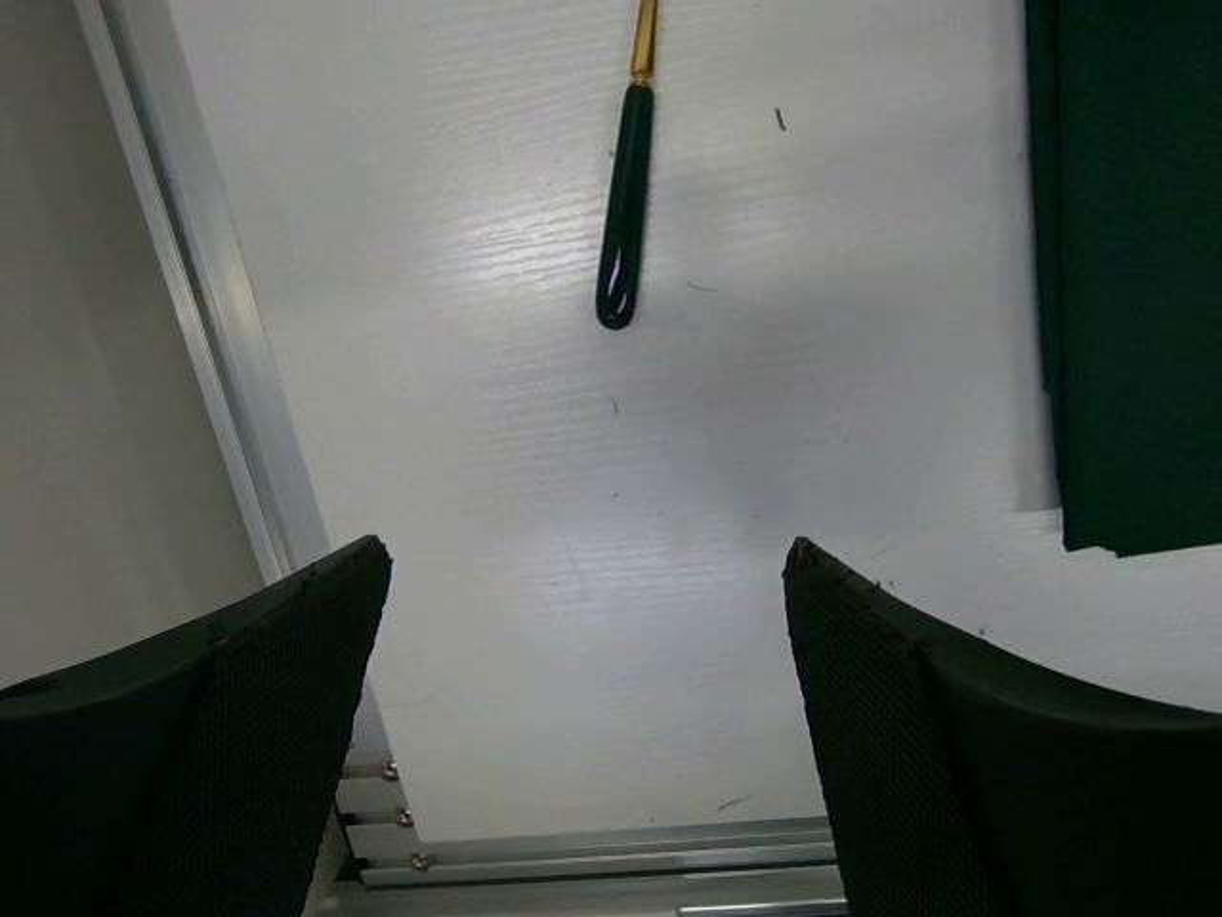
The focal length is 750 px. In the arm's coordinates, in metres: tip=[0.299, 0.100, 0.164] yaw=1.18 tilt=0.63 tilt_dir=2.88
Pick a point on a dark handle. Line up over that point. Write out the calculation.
Dark handle: at (631, 180)
Where the gripper would land: (634, 411)
Error right in the image ≈ -0.001 m
Error up in the image ≈ 0.084 m
Image right, in the arm's axes = (cos(yaw), sin(yaw)) = (cos(1.18), sin(1.18)) = (0.381, 0.925)
Image up, in the arm's axes = (-sin(yaw), cos(yaw)) = (-0.925, 0.381)
Move = error right × image right + error up × image up = -0.001 × (0.381, 0.925) + 0.084 × (-0.925, 0.381) = (-0.078, 0.031) m
Goal = tip + move = (0.299, 0.100) + (-0.078, 0.031) = (0.221, 0.131) m
Length of the move = √((-0.078)² + 0.031²) = 0.084 m
Lined up before moving (within 0.02 m)? 0.084 ≥ 0.02, so no
